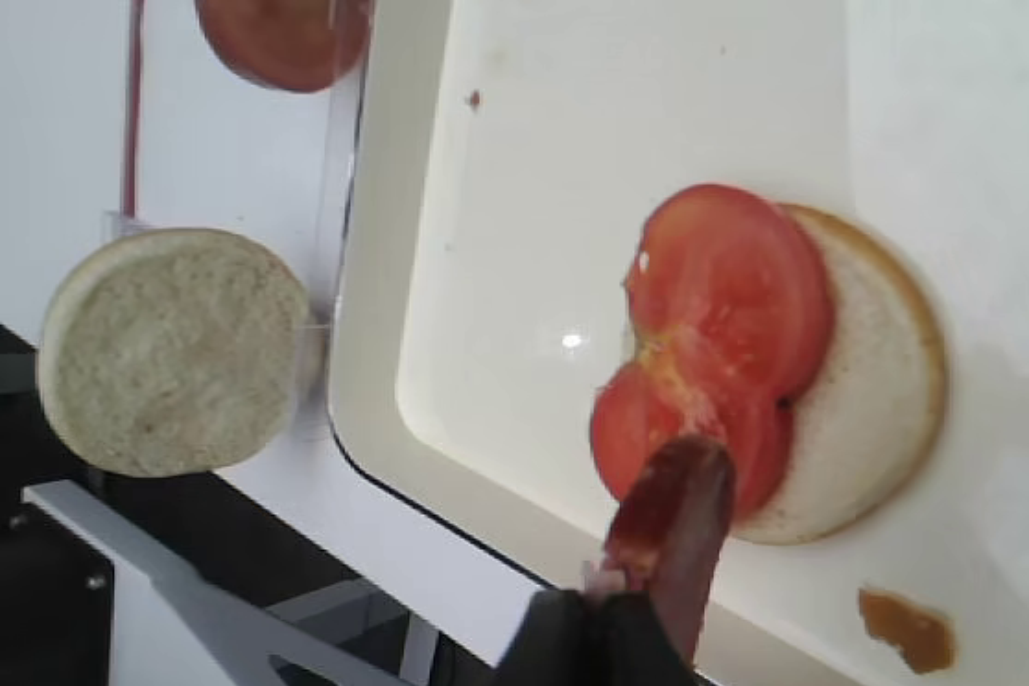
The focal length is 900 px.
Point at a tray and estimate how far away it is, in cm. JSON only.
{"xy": [998, 139], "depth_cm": 20.6}
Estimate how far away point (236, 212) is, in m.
0.37
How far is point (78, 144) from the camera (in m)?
0.43
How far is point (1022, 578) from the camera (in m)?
0.21
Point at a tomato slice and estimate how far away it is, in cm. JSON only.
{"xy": [284, 45], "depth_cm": 28.4}
